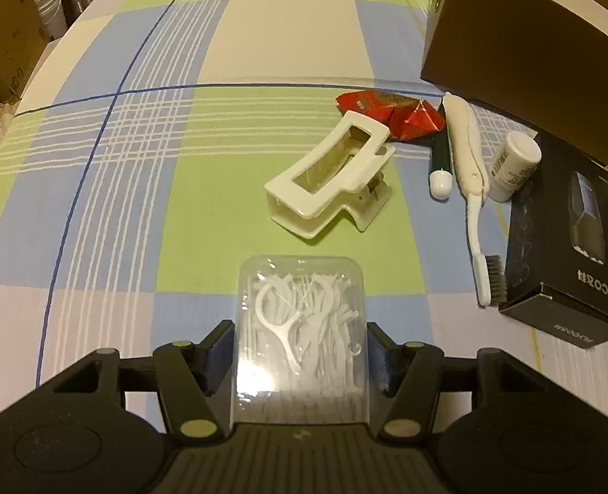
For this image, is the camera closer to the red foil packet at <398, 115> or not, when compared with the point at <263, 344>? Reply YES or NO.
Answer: NO
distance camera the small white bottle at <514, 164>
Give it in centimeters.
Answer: The camera is 18.1 centimeters from the small white bottle at <514, 164>.
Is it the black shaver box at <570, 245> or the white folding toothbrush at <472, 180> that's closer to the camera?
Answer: The black shaver box.
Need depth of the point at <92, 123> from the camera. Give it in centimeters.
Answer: Maybe 23.0 centimeters.
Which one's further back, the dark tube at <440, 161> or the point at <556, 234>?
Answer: I think the dark tube at <440, 161>.
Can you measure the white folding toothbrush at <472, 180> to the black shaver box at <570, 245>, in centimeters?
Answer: Around 7.9 centimeters, point to point.
